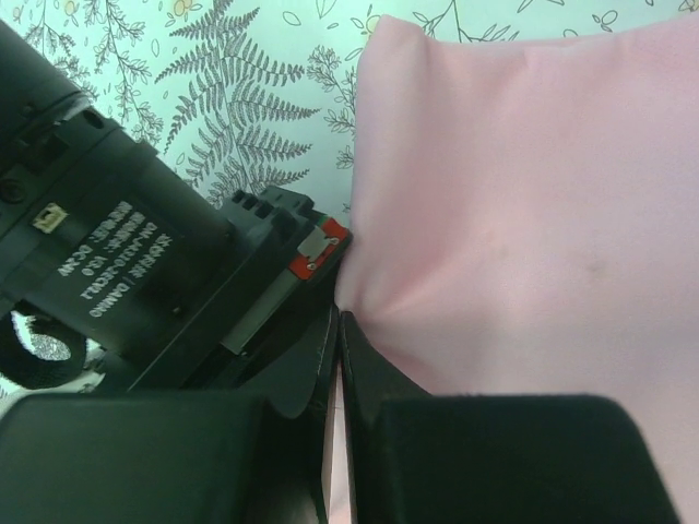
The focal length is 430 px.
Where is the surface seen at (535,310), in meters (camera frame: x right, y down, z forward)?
(0.077, 0.018, 0.168)

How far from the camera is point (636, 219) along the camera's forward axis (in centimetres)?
16.0

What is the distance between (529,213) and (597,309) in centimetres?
4.5

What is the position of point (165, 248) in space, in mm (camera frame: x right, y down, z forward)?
(-48, -5, 118)

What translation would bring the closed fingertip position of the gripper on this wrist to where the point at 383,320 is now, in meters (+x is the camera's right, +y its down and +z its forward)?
(0.018, 0.004, 0.021)

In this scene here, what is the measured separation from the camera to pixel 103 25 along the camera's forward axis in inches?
10.56

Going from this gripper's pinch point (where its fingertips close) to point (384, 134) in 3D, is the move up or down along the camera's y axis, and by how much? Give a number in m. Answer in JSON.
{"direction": "up", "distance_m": 0.068}

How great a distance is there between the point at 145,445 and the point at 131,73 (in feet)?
0.947

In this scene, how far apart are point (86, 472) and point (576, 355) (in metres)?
0.177

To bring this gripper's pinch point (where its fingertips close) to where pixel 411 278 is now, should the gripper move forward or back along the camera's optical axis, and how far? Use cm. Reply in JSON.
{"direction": "forward", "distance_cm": 2.0}

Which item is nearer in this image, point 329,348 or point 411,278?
point 329,348

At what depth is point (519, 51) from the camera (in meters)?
0.169

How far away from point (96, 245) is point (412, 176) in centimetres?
11.1

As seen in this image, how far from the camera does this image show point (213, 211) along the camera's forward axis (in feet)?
0.451

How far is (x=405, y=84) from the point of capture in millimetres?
161

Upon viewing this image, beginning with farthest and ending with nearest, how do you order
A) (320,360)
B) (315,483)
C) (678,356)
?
(678,356) → (320,360) → (315,483)

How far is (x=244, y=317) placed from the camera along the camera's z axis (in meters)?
0.123

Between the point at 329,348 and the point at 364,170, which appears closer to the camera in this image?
the point at 329,348

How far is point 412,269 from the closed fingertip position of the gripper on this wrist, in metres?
0.039

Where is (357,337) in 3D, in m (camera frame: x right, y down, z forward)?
(0.004, 0.019, 0.111)

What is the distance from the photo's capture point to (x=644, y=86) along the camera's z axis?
0.515 feet

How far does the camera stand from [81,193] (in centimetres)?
10.5

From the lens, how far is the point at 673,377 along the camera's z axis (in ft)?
0.522

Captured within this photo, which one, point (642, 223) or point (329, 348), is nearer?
point (329, 348)

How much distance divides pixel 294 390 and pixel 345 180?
0.490ft

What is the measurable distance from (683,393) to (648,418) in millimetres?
15

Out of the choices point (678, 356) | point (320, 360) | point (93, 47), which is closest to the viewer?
point (320, 360)
